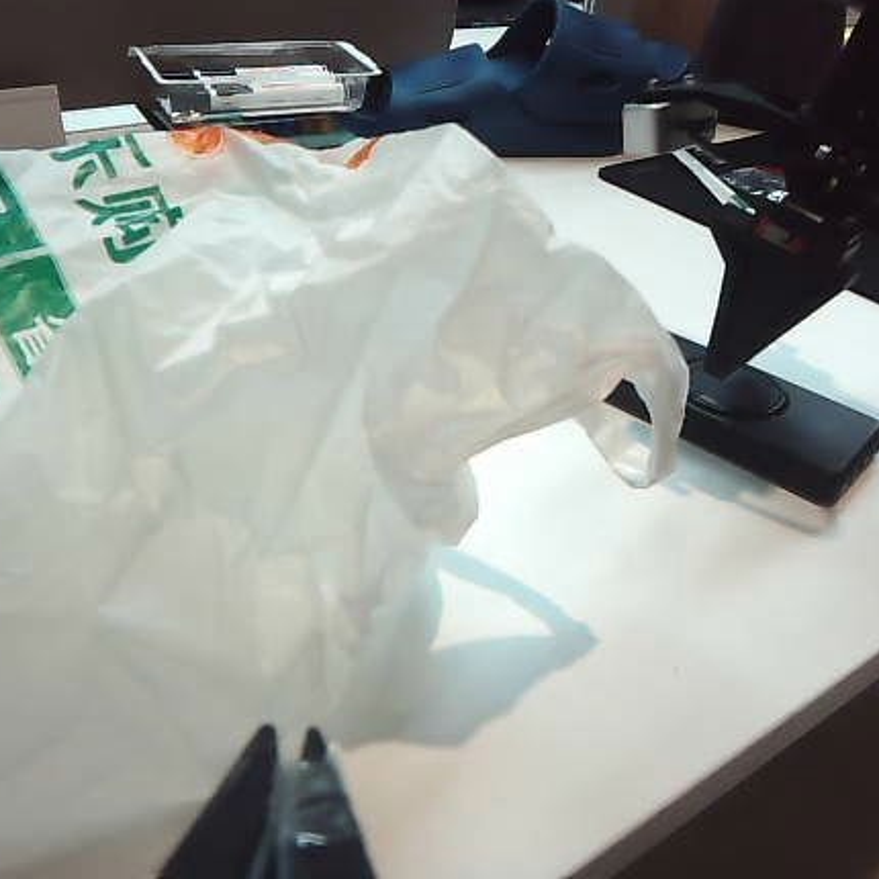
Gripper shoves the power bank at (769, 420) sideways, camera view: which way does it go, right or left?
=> Right.
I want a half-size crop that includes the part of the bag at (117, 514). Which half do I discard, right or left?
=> Right.
